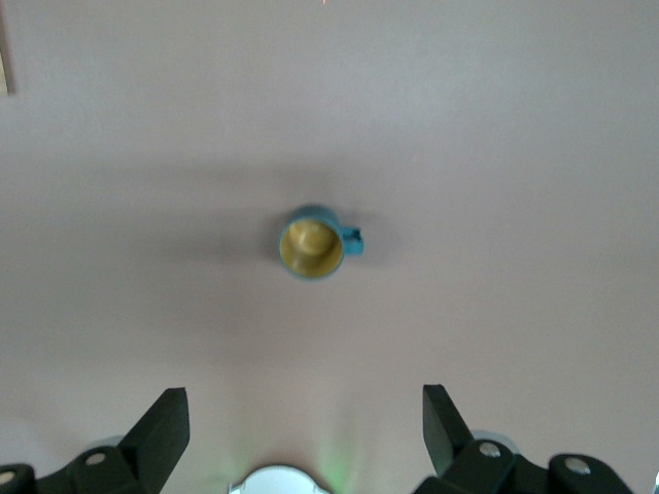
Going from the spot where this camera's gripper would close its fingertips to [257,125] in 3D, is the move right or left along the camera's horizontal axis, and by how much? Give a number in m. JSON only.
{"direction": "left", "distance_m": 0.088}

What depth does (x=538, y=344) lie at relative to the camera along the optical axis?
626 millimetres

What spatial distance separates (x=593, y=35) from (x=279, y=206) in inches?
17.98

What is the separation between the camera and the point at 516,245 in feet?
1.90

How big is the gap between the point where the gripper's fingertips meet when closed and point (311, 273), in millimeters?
363

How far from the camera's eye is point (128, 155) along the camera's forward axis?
1.800ft

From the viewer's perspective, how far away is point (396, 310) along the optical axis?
61.2 cm

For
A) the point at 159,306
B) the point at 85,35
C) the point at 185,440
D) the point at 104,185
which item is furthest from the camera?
the point at 159,306

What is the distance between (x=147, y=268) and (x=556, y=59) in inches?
24.90

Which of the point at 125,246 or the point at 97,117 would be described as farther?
the point at 125,246

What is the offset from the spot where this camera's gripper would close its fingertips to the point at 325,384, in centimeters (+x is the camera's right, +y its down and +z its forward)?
(0.1, 16.4, 49.1)

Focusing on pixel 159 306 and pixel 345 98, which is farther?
pixel 159 306

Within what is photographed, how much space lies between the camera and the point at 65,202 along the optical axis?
22.45 inches

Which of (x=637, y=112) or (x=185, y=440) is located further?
(x=637, y=112)

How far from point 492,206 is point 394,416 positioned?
381 mm

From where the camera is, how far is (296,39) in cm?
50.1

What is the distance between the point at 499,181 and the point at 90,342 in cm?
67.7

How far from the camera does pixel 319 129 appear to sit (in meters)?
0.53

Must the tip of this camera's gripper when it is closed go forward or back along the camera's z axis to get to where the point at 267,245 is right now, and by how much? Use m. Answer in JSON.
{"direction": "forward", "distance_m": 0.421}

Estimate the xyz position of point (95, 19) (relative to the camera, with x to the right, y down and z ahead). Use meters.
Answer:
(-0.299, -0.290, 0.498)

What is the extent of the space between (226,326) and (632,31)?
68.1cm

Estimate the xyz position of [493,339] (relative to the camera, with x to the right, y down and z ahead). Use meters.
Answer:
(0.254, 0.143, 0.625)

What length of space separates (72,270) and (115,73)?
29.8 centimetres

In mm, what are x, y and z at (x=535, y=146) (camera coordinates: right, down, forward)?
(276, -138, 535)

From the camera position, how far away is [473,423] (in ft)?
2.21

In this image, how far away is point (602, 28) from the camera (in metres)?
0.49

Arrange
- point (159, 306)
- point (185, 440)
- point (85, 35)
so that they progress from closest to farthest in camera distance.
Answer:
point (185, 440), point (85, 35), point (159, 306)
